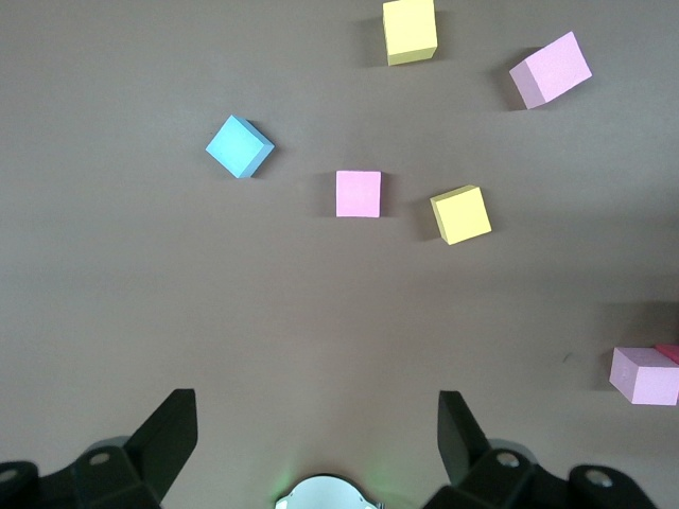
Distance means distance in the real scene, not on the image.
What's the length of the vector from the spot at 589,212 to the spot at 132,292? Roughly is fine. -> around 732 millimeters
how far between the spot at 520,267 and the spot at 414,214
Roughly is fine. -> around 182 millimeters
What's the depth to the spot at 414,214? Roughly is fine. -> around 620 millimeters
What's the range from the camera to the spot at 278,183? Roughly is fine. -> around 627 millimeters
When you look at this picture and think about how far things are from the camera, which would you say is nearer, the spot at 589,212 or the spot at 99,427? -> the spot at 589,212
